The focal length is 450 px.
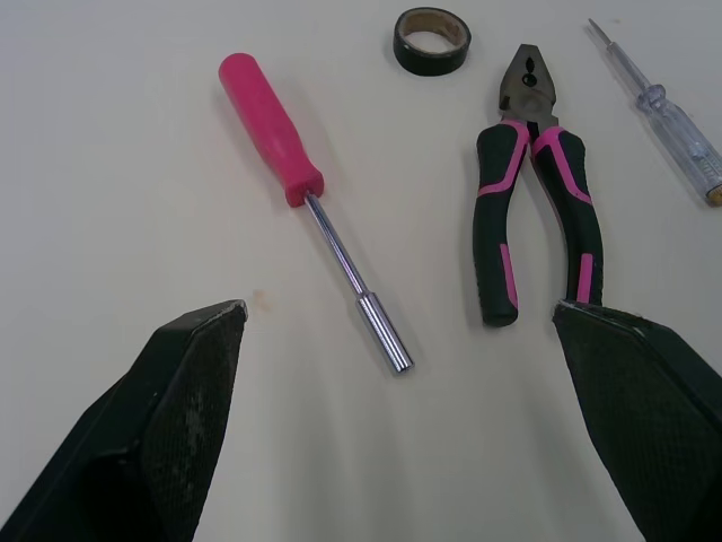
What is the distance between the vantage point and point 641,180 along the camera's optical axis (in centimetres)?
20.7

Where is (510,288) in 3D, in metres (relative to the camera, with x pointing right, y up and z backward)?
(0.058, -0.006, -0.171)

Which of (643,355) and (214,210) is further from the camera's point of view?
(214,210)

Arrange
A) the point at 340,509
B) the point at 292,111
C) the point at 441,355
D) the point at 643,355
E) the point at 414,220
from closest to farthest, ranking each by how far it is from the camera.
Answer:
the point at 643,355, the point at 340,509, the point at 441,355, the point at 414,220, the point at 292,111

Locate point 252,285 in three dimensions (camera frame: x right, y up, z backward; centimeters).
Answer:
(-4.6, -0.5, -18.6)

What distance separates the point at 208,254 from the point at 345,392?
0.274ft

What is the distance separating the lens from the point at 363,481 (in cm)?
15.6

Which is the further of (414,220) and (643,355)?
(414,220)

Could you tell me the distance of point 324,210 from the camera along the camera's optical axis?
201 mm

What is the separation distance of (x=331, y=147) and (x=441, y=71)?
0.07 metres

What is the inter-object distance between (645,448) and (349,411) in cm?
11.0

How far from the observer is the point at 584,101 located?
0.23 m

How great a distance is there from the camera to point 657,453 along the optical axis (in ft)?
0.22

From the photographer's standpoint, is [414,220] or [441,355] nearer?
[441,355]

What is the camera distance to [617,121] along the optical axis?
0.22m

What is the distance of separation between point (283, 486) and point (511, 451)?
82mm

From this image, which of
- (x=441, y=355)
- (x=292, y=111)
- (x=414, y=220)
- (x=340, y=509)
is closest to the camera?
(x=340, y=509)

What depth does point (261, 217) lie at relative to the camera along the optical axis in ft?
0.65

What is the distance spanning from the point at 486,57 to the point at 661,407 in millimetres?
224

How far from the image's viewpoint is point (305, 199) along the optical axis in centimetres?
19.7

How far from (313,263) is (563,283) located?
105 mm

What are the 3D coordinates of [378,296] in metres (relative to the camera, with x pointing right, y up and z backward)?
(0.007, -0.010, -0.185)

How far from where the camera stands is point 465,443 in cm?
16.1
